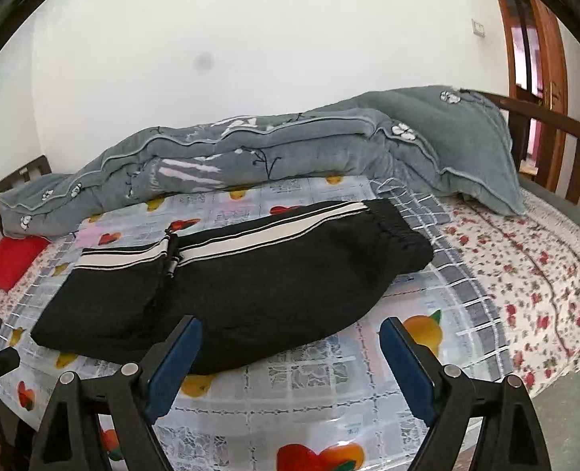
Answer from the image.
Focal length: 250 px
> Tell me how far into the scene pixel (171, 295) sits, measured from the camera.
approximately 12.0 in
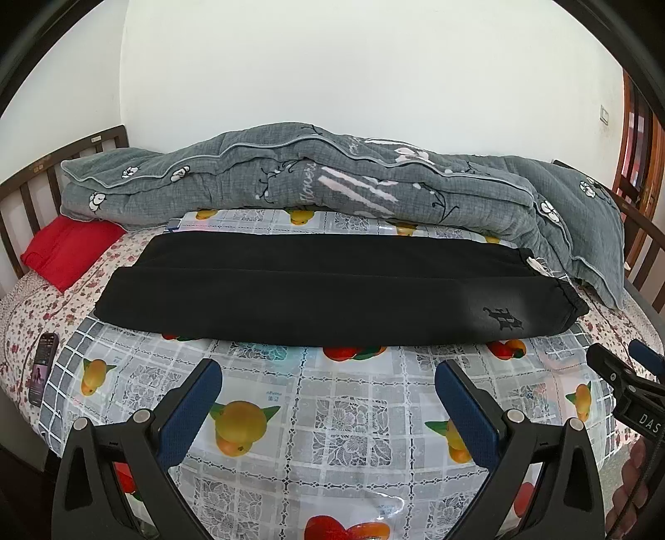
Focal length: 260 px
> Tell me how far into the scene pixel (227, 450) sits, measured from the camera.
approximately 8.0 in
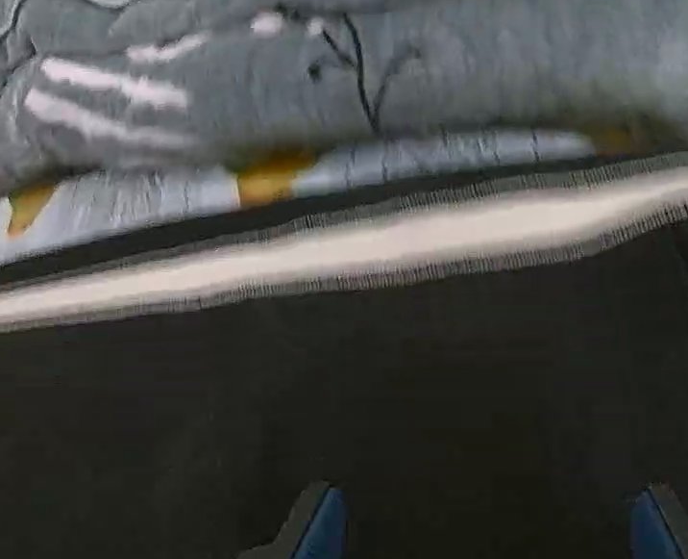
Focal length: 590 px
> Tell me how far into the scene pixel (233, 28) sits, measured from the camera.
approximately 14.3 in
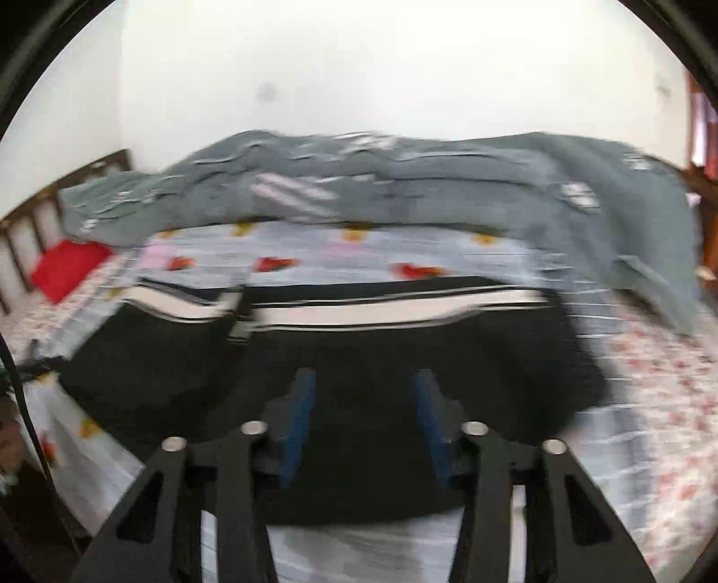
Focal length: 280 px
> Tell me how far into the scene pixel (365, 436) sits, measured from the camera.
approximately 7.5 in
